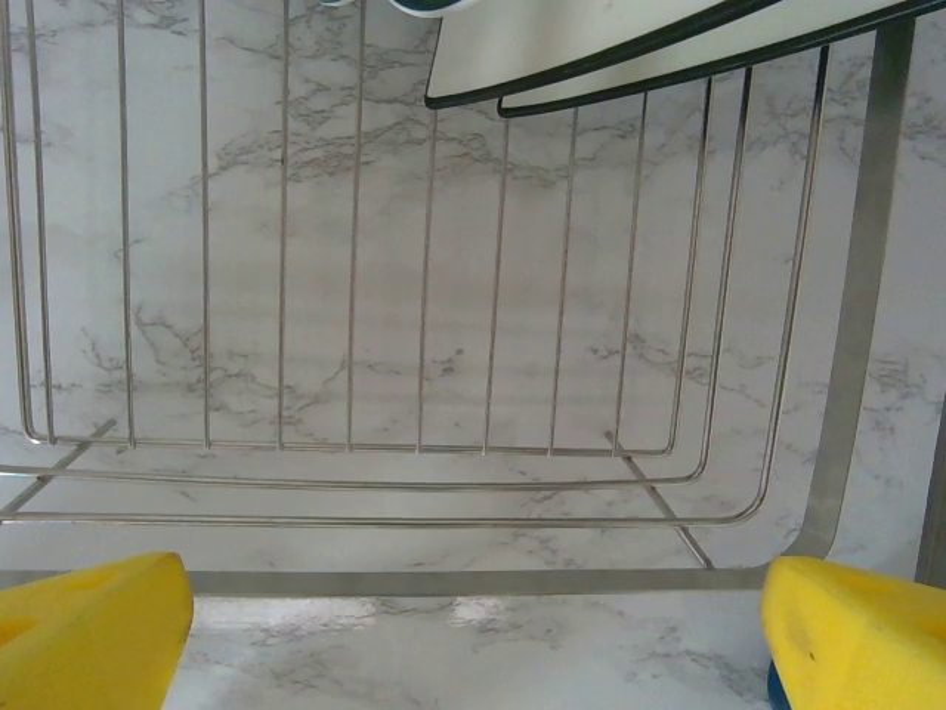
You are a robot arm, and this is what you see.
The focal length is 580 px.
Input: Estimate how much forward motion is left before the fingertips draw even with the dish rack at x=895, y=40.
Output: 5.1 inches
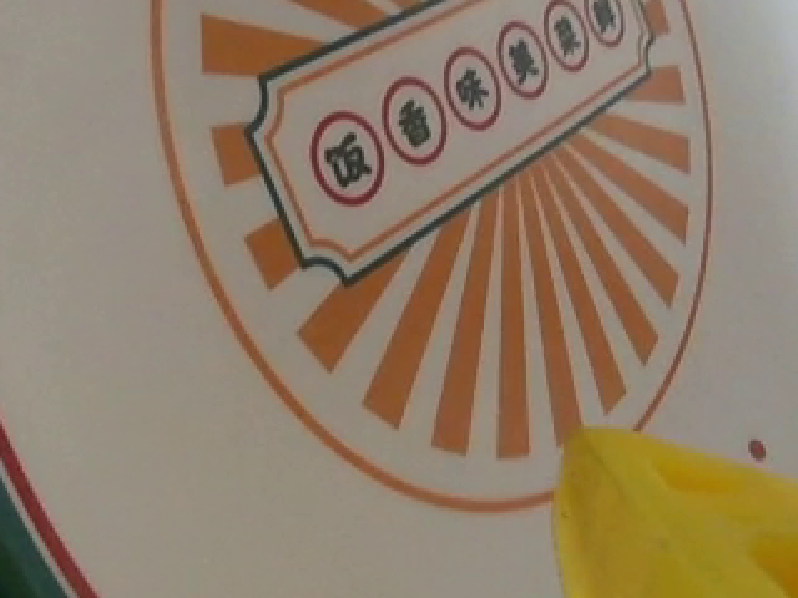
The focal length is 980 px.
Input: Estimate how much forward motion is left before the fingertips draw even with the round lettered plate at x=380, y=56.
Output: 2.1 inches
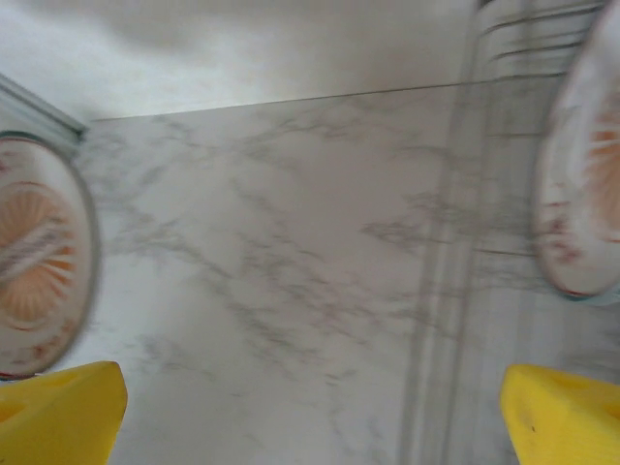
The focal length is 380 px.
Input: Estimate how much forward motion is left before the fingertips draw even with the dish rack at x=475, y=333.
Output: 7.3 inches
